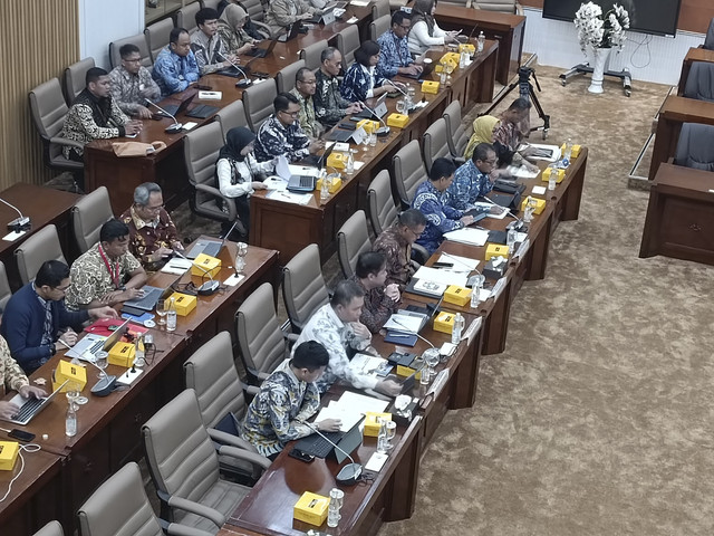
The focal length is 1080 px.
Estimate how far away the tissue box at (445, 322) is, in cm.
666.0
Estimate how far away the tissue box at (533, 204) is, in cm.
850.8
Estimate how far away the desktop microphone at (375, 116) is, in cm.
949.2
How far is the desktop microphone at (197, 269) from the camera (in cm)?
682.8
